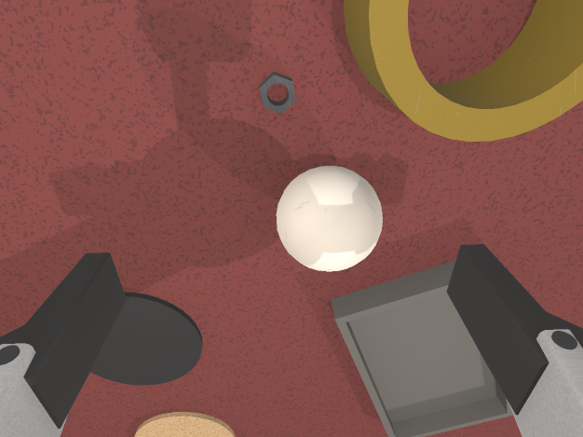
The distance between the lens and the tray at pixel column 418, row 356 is 29.3 centimeters.
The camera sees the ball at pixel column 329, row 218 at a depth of 16.1 centimeters.
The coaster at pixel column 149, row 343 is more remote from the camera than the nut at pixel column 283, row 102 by 8.9 centimeters.
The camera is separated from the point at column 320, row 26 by 16.5 centimeters.
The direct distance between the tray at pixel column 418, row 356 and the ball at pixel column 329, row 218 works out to 19.4 centimeters.
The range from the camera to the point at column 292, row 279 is 24.6 centimeters.
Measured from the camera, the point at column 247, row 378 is 30.1 centimeters away.
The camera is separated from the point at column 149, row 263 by 23.2 centimeters.
